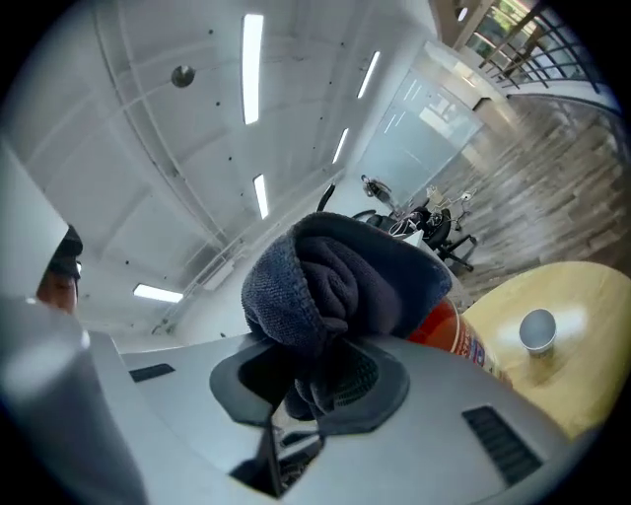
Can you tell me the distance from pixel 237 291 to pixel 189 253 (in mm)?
1633

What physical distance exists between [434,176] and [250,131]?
5108mm

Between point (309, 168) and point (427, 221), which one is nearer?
point (427, 221)

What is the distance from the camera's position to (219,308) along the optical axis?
3647 mm

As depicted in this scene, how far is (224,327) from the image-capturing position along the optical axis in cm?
349.7

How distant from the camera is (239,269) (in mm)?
4067

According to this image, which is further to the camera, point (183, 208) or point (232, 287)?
point (232, 287)

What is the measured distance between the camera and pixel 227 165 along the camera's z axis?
2.507 metres

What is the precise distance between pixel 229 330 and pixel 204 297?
3.949 ft

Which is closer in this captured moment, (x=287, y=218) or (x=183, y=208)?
(x=183, y=208)

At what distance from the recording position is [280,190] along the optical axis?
481.9 cm

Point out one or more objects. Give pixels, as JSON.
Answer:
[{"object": "dark blue cloth", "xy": [336, 271]}]

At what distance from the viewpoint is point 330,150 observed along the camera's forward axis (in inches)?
213.77

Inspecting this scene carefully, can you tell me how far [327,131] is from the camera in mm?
4267

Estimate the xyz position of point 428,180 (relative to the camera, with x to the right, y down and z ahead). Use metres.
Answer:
(3.658, -2.242, 3.786)

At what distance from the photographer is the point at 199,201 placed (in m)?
2.252

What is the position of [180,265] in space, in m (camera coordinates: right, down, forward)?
(-3.081, 0.357, 2.795)

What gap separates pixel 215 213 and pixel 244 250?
1.183 metres
